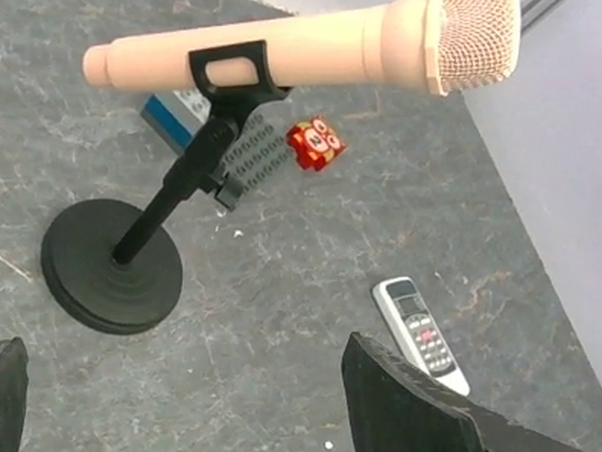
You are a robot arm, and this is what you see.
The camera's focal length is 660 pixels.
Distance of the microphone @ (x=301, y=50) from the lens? About 32.5 cm
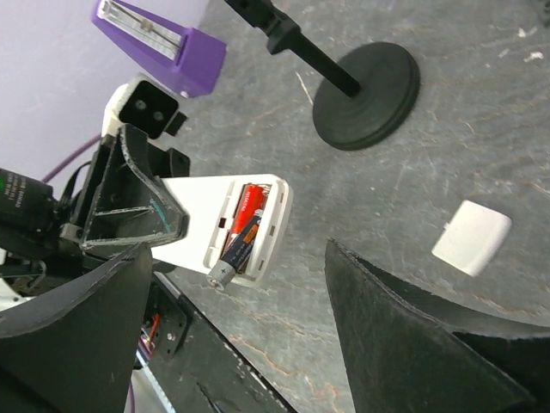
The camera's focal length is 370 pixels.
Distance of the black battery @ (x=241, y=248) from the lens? About 17.0 cm
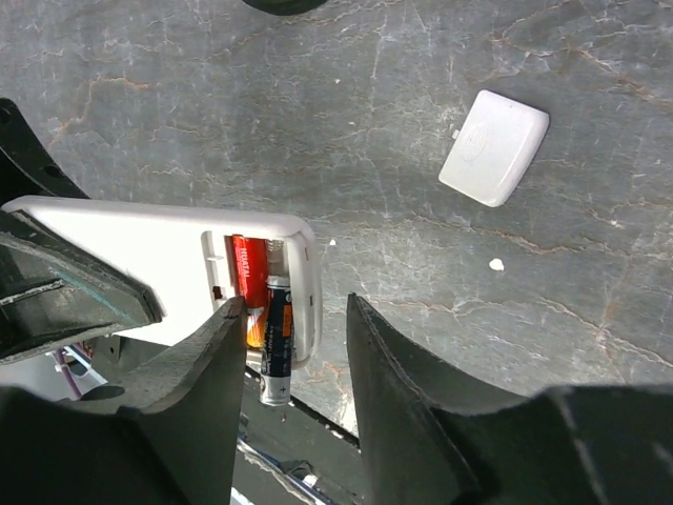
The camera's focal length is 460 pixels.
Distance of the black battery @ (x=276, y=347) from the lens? About 14.8 cm
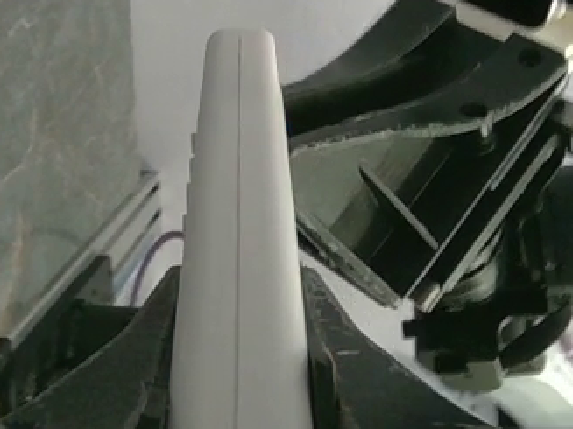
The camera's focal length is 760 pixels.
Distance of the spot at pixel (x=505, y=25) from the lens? About 28.9 cm
